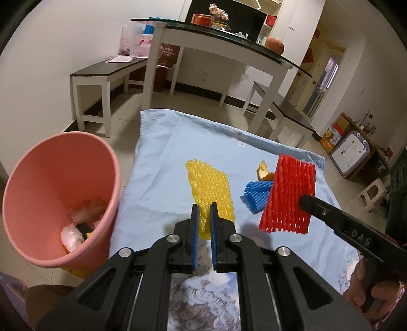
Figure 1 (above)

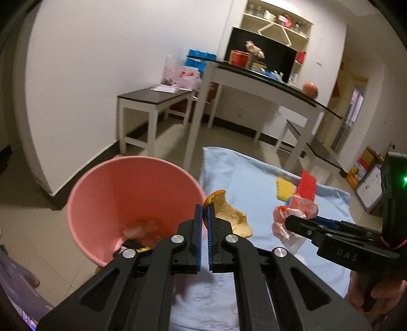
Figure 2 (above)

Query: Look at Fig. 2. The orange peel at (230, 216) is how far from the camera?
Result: 14.5cm.
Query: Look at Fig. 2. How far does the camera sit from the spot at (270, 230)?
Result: 26.5cm.
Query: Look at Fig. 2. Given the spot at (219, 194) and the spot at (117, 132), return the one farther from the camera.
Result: The spot at (117, 132).
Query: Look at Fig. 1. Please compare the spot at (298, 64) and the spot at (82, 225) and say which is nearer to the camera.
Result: The spot at (82, 225).
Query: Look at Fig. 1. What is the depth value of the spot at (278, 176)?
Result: 16.5cm.
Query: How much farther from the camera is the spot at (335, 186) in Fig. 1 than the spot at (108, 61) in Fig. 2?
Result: 82.4cm.
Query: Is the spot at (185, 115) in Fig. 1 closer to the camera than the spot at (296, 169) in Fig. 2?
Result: Yep.
